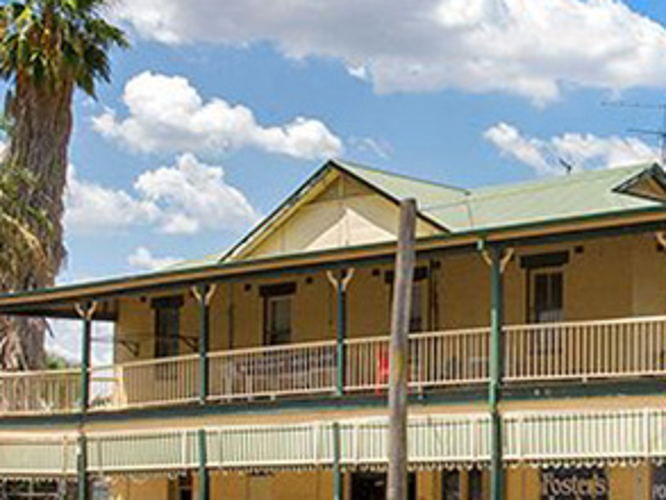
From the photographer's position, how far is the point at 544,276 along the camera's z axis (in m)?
28.4

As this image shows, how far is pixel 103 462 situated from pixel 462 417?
8.94 metres

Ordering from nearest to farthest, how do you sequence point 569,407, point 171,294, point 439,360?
point 569,407 < point 439,360 < point 171,294

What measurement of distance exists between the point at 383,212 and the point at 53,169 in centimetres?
1246

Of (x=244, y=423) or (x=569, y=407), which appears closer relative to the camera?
(x=569, y=407)

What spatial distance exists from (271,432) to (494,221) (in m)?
5.80

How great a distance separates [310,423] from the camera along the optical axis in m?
27.8

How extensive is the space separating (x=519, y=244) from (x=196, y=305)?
36.5 feet

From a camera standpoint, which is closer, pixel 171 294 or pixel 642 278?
pixel 642 278

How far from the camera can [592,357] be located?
25.8 m

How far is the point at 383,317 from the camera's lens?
31.3m

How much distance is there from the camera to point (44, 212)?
40.9 meters

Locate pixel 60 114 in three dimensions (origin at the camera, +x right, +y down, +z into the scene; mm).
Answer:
(-6556, -3280, 41895)

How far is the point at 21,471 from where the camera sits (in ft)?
110

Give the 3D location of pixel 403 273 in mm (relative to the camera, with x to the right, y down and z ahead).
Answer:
(997, 338, 23769)

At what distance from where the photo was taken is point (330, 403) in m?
27.6

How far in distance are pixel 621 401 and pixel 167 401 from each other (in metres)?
12.2

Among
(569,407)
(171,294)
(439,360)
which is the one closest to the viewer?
(569,407)

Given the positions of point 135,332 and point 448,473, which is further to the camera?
point 135,332

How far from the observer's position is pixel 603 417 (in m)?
23.5

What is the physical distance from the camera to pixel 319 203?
109 feet

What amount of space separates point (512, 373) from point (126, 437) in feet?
27.1

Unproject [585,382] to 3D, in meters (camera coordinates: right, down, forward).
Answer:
(3.61, 1.91, 23.91)
